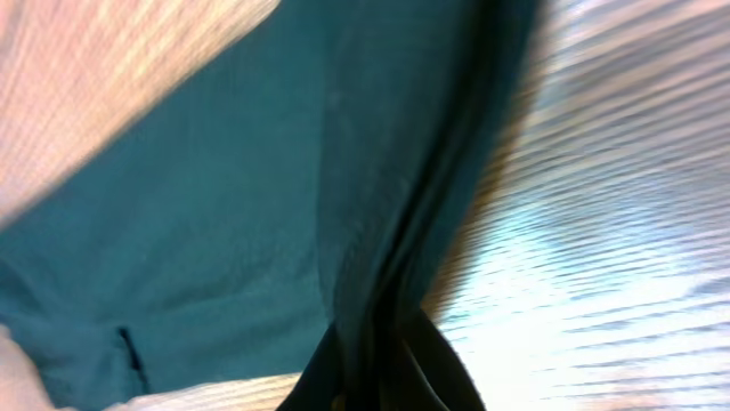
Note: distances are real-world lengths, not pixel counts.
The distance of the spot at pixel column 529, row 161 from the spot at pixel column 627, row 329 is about nine centimetres.
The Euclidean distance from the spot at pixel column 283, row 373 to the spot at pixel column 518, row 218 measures twenty centimetres.
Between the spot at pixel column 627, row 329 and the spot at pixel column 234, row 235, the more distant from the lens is the spot at pixel column 234, row 235.
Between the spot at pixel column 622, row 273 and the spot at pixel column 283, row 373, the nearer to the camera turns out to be the spot at pixel column 622, row 273.
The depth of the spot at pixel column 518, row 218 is sixteen centimetres.
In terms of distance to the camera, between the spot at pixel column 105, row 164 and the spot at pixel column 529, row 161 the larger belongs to the spot at pixel column 105, row 164.
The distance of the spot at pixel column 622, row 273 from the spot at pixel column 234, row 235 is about twenty centimetres.
